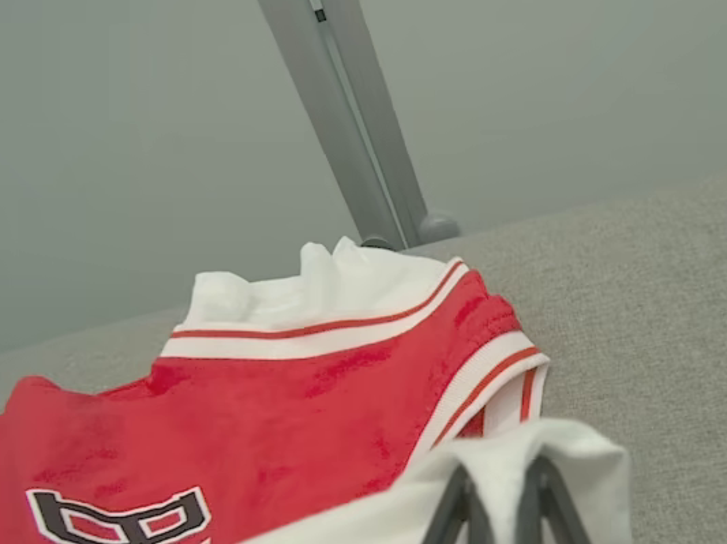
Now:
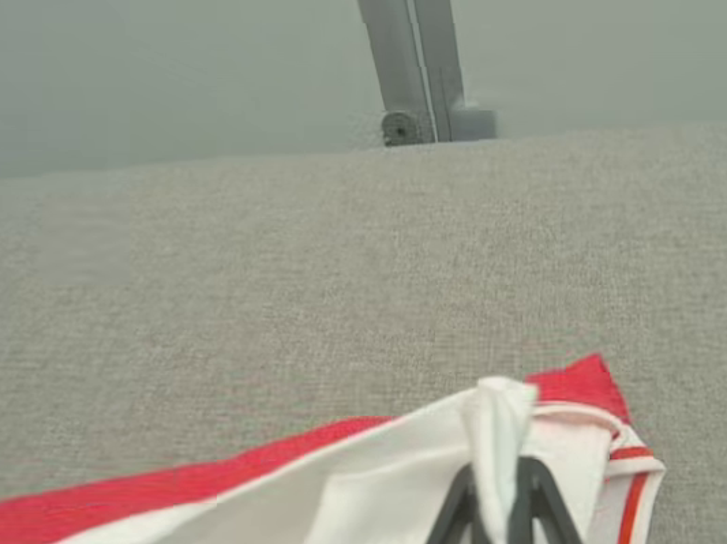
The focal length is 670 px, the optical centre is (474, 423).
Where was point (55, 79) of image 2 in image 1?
[64, 258]
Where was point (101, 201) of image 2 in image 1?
[116, 341]
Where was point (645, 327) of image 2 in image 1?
[602, 355]
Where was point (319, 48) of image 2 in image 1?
[294, 194]
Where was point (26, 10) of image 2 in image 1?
[34, 203]
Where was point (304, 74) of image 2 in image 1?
[284, 218]
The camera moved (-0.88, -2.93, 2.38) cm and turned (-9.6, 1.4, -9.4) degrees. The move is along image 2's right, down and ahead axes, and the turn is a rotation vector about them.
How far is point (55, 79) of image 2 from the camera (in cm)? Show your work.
Same point in image 1: (64, 258)
Lens distortion: too large to triangulate
Estimated depth ≈ 60.7 cm
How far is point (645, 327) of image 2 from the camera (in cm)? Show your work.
Same point in image 1: (602, 355)
Lens distortion: small
With the camera's turn undone = (602, 355) rotated by (9.6, -1.4, 9.4) degrees = (608, 261)
Parallax in y = 261 - 327 = -66 px
Pixels from centre = 261 - 423 = -162 px
Depth = (focal length · move down - pixels from centre · move ahead) / parallax = (670 · (-2.93) - (-162) · 2.38) / (-66) = (-1963.1 - (-385.56)) / (-66) = -1577.54 / (-66) = 23.9 cm
